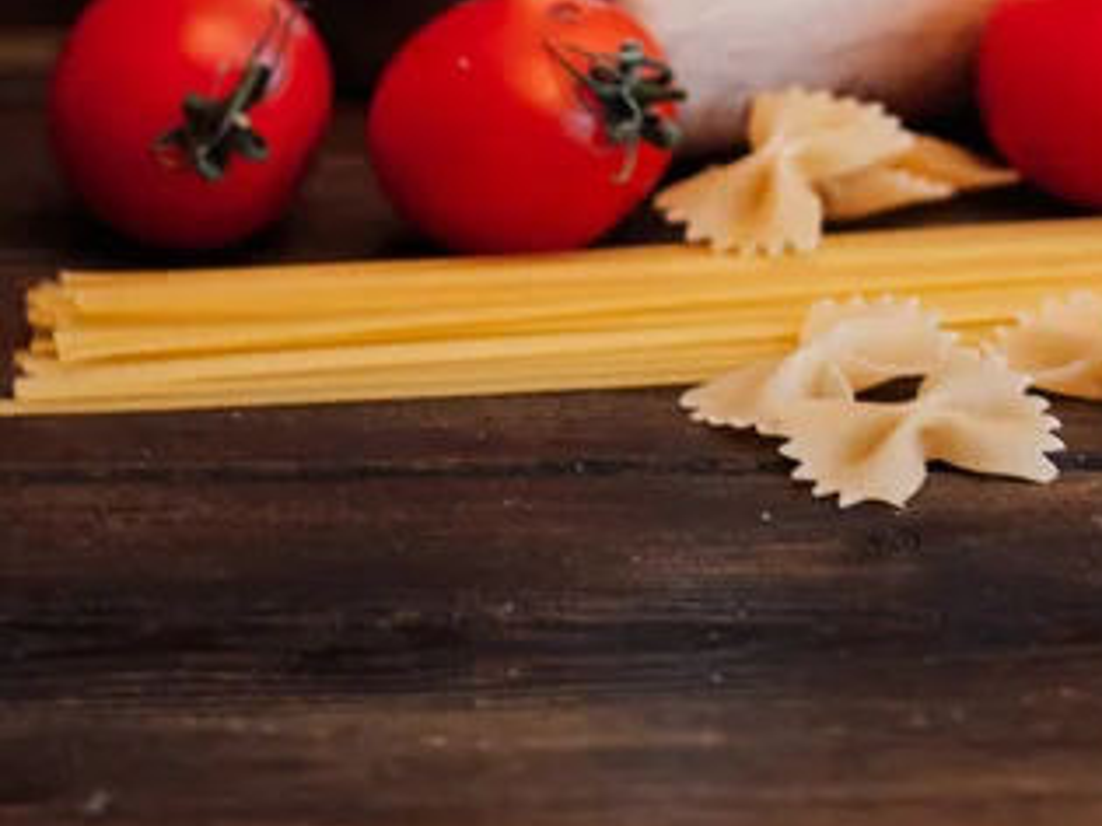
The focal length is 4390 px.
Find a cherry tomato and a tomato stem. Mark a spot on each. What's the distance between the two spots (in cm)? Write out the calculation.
Cherry tomato: at (523, 120), depth ≈ 55.8 cm
Tomato stem: at (229, 110), depth ≈ 55.4 cm
Offset across the image ≈ 3.7 cm
Depth offset = 55.8 - 55.4 = 0.4 cm
Total distance = √(offset across the image² + depth offset²) = √(3.7² + 0.4²) = 3.7 cm
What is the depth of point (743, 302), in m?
0.548
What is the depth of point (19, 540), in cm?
49.7
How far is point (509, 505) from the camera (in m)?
0.506
